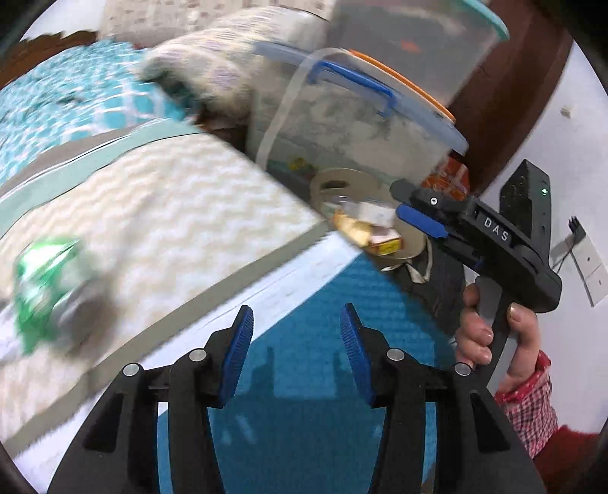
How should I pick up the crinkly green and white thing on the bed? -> Gently, without squeezing hard
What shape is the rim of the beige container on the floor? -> Its rim is round.
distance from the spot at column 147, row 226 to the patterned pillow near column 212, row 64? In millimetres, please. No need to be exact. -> 405
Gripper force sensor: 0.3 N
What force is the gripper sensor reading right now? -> 0.3 N
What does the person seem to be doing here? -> They seem to be using a hand-held gripper to tidy up items around a bed.
